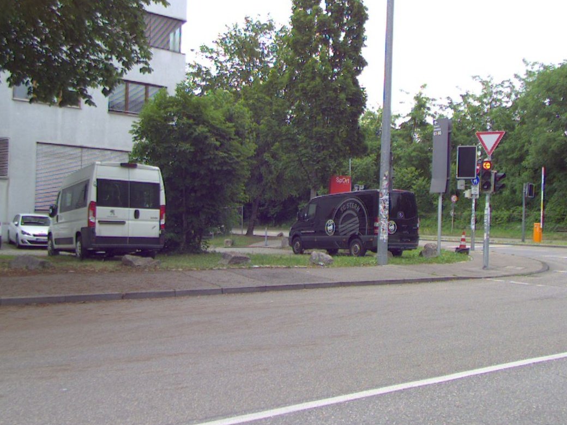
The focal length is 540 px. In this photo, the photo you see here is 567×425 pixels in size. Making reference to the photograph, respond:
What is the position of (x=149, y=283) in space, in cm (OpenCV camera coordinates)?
(-260, 132, 1019)

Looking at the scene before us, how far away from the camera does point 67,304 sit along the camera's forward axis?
8287 mm

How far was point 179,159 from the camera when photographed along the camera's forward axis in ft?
54.2

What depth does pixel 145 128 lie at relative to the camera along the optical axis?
18.1 m

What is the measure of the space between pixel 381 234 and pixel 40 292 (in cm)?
1052

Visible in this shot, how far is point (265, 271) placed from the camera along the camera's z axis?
495 inches

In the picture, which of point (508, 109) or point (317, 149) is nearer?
point (317, 149)

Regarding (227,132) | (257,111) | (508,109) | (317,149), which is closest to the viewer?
(227,132)

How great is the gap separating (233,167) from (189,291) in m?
6.96

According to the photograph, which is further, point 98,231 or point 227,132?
point 227,132

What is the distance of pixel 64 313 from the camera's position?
7768mm

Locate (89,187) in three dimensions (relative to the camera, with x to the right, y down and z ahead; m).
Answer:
(-4.76, -0.58, 12.89)

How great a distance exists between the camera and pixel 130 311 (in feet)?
26.3

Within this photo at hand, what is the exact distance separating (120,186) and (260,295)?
5467mm

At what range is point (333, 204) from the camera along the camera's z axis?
19651mm

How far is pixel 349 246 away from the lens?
19.0 metres

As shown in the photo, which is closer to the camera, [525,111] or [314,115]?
[314,115]

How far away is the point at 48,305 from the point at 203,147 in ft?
28.3

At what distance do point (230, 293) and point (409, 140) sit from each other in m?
48.3

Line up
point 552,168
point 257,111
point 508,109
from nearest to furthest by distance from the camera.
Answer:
point 257,111, point 552,168, point 508,109

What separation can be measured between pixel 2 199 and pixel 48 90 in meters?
13.3

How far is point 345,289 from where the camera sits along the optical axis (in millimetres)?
11252

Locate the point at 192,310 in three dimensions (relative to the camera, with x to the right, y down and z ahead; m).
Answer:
(-1.41, 1.45, 8.22)
